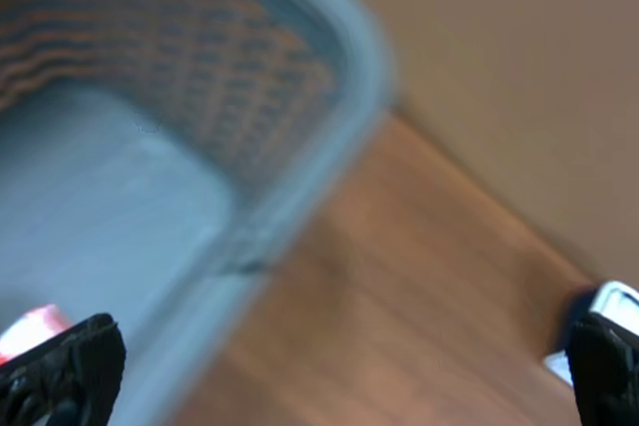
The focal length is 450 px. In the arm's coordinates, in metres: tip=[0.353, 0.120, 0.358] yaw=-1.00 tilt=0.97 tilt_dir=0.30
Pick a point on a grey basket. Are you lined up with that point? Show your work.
Grey basket: pixel (148, 80)
Going straight down, the gripper lands at: (193, 384)
Offset right in the image ≈ -0.087 m
Offset up in the image ≈ 0.250 m
Image right, in the arm's axes = (cos(yaw), sin(yaw)) = (cos(-1.00), sin(-1.00)) = (0.540, -0.841)
Image up, in the arm's axes = (-sin(yaw), cos(yaw)) = (0.841, 0.540)
Move = offset right * image right + offset up * image up = -0.087 * (0.540, -0.841) + 0.250 * (0.841, 0.540) = (0.163, 0.208) m
Goal = tip + move = (0.353, 0.120) + (0.163, 0.208) = (0.516, 0.328) m
Length of the move = sqrt(0.163^2 + 0.208^2) = 0.264 m
Lined up (within 0.02 m)? 0.264 >= 0.02, so no
